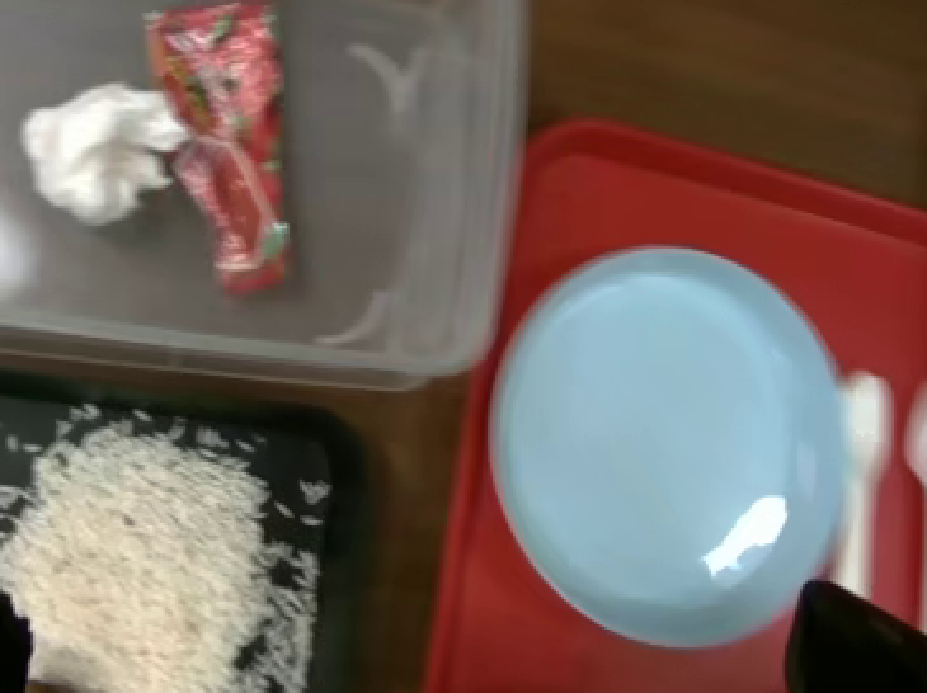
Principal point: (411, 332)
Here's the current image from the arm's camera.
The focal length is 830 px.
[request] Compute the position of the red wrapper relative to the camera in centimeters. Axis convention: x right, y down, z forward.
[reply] [-8.7, -12.7, 36.5]
